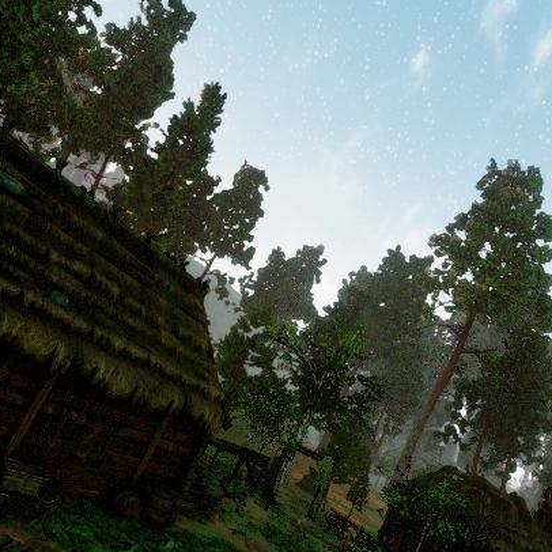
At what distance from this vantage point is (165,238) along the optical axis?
51157mm

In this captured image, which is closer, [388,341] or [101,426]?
[101,426]

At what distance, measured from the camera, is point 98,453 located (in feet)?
36.9

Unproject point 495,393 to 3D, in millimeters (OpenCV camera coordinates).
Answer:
(30165, 16470, 61533)

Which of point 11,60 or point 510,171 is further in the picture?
point 510,171

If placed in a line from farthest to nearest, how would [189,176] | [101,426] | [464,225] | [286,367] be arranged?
[286,367]
[464,225]
[189,176]
[101,426]

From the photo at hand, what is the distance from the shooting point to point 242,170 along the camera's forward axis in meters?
65.7

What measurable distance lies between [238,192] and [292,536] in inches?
2031

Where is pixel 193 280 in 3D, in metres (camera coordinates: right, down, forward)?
(-3.39, 0.23, 17.47)

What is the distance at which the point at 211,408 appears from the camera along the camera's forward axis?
13851mm

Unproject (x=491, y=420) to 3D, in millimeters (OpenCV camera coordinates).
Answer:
(27337, 18674, 56549)

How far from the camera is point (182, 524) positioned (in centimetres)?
1316

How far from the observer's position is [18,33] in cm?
3044

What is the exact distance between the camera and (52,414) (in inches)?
387

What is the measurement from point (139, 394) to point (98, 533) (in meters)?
3.37

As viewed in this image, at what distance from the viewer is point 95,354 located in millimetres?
10378

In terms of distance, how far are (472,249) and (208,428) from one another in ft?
204

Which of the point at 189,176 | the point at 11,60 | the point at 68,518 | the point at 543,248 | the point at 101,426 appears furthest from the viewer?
the point at 543,248

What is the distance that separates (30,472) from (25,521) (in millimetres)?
1188

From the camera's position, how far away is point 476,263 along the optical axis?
6372 cm

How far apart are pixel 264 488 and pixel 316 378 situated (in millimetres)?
13764

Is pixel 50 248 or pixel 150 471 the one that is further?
pixel 150 471

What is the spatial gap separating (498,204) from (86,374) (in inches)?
2626
